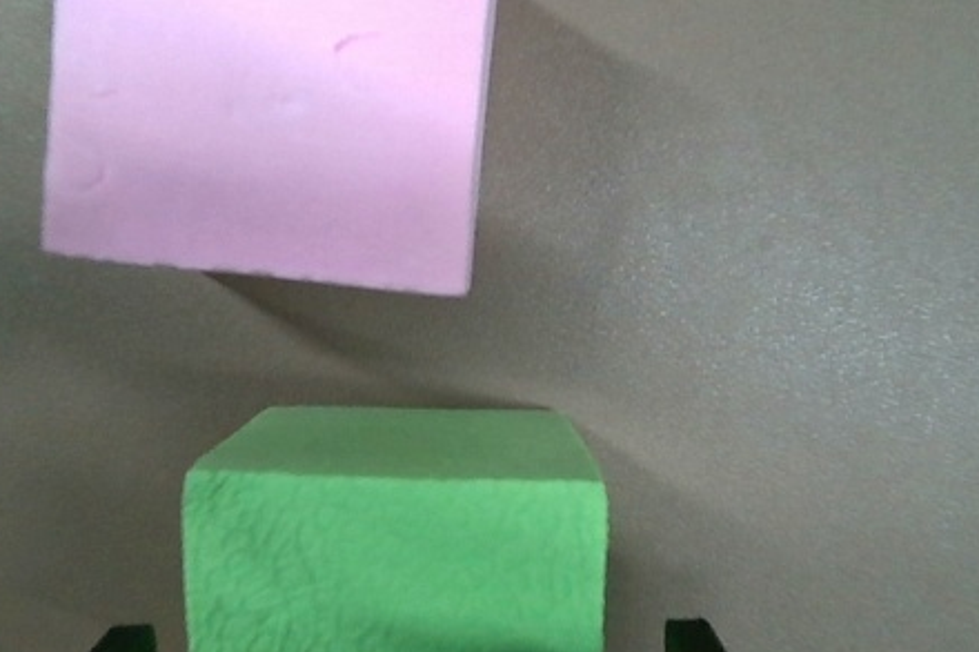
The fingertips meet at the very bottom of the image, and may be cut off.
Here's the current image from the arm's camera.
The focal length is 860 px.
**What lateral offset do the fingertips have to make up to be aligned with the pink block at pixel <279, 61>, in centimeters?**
Left by 1.5 centimeters.

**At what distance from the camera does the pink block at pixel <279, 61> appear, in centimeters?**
11.6 centimeters.

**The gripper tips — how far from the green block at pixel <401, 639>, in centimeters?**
5.0 centimeters.

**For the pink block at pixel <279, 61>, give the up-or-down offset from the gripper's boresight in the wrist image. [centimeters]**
Up by 10.0 centimeters.

